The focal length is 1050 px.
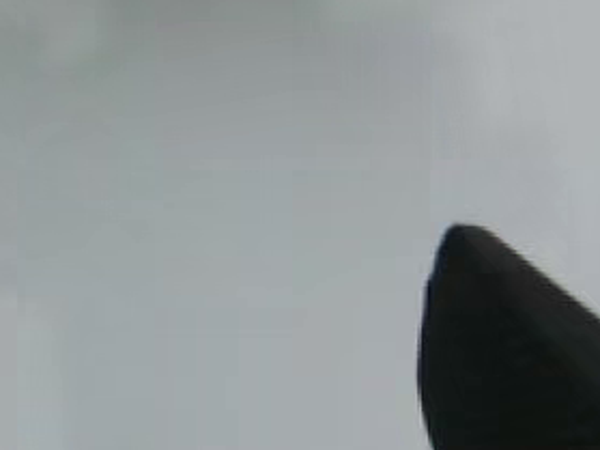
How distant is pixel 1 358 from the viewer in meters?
0.225

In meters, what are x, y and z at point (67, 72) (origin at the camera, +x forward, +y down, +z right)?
(0.225, -0.033, -0.050)

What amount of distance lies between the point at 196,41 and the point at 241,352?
67 millimetres

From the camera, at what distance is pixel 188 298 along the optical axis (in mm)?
227

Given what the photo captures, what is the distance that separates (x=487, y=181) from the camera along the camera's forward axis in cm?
23.1

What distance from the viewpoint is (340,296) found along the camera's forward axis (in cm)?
22.9

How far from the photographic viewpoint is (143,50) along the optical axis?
0.226 meters

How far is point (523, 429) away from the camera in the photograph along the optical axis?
0.329ft

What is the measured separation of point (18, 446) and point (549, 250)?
11.9 centimetres

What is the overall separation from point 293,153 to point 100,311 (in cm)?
5.3

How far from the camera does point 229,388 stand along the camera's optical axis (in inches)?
9.00

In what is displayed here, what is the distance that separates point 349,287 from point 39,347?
0.220ft

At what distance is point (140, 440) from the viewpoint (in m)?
0.228

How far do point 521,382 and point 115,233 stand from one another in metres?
0.139

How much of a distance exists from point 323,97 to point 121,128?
1.74 inches

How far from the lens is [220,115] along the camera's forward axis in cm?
22.7

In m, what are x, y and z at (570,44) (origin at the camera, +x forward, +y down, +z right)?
(0.231, -0.039, 0.057)

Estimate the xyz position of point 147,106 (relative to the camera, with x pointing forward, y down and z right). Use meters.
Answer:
(0.226, -0.025, -0.033)
